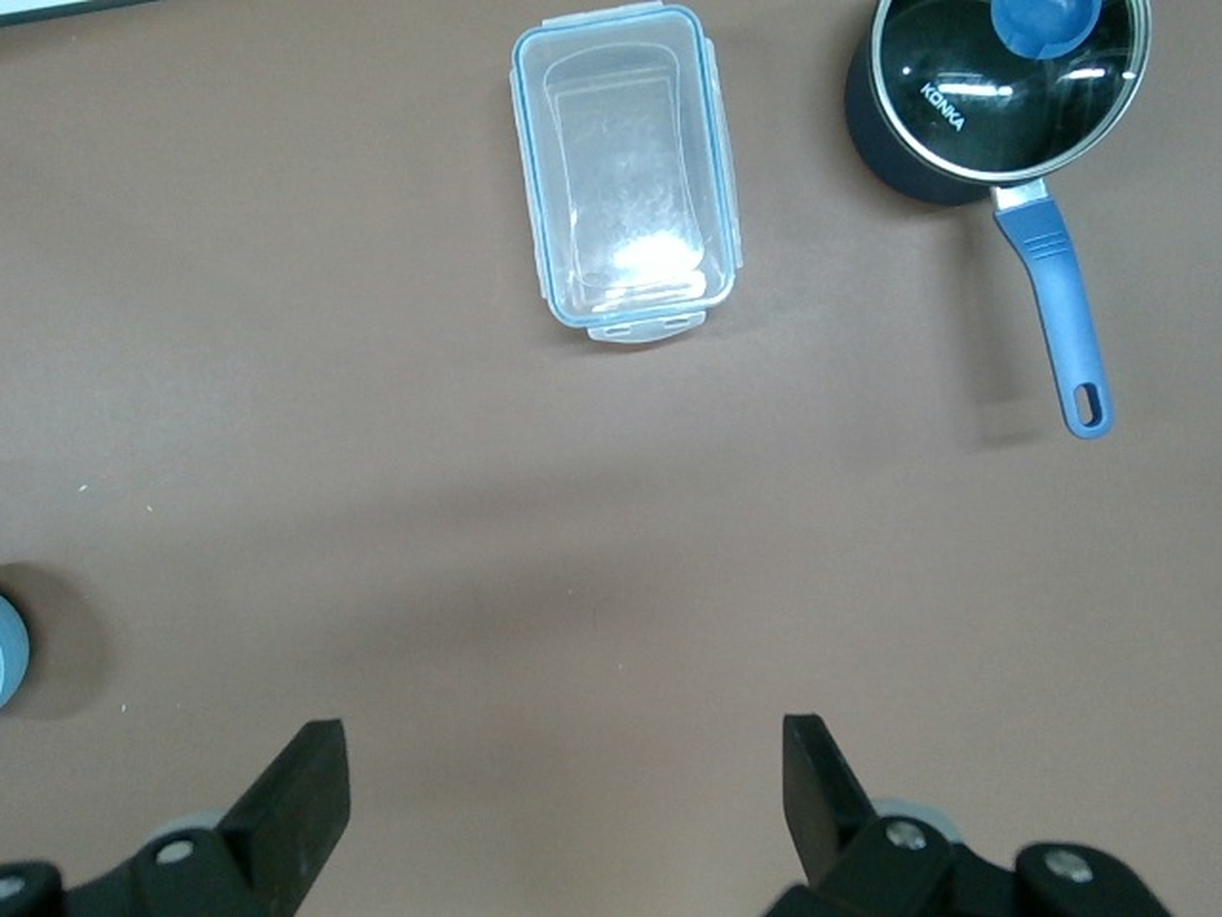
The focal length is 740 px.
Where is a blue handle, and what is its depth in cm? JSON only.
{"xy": [1033, 228], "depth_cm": 48.7}
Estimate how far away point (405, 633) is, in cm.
61.9
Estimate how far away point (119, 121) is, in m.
0.590
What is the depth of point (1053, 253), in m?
0.481
